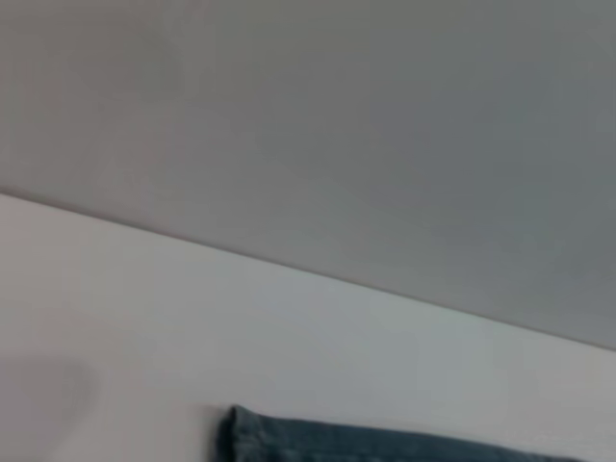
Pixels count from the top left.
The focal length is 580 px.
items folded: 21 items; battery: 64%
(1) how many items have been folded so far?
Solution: 21 items have been folded.
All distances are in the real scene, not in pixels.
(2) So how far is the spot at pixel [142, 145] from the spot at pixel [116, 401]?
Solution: approx 123 mm
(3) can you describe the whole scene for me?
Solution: a plain pale surface fills the lower part of the view, with a grey surface above it and a thin dark line slanting down to the right between them. at the bottom edge there's a bit of dark bluish-green fabric, mostly out of frame. the picture is a little blurry and there's a soft shadow at the lower left.
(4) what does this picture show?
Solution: it shows the edge of some dark teal fabric on a plain whitish surface, with a grey surface behind it.
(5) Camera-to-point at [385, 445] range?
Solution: Looks like 330 mm.
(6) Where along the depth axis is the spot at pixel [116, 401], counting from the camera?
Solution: Its depth is about 274 mm.
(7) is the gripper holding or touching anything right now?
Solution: no gripper is visible here, and nothing can be seen being held.
